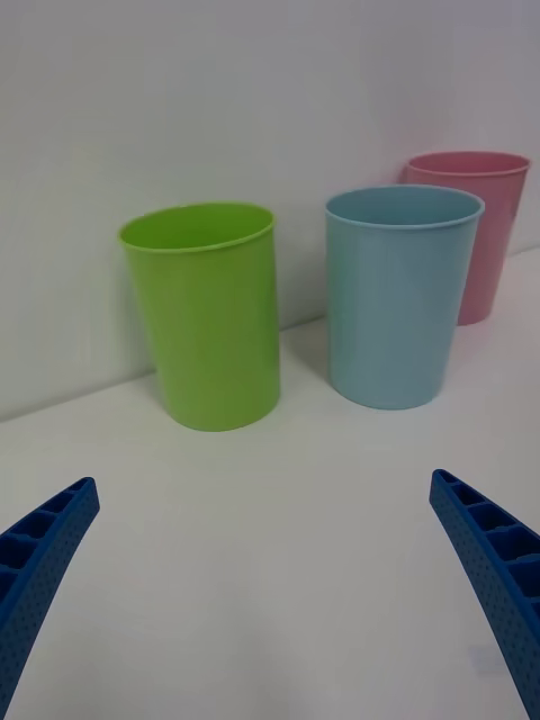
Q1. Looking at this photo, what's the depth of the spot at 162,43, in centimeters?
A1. It's about 46.0cm away.

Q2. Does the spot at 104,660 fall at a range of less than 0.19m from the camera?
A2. No

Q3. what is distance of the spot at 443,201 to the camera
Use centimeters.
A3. It's roughly 50.7cm from the lens.

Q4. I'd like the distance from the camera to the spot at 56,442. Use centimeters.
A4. Looks like 52.6cm.

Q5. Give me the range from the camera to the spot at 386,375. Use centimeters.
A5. 50.2cm.

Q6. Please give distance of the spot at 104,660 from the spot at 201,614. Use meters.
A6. ~0.074m

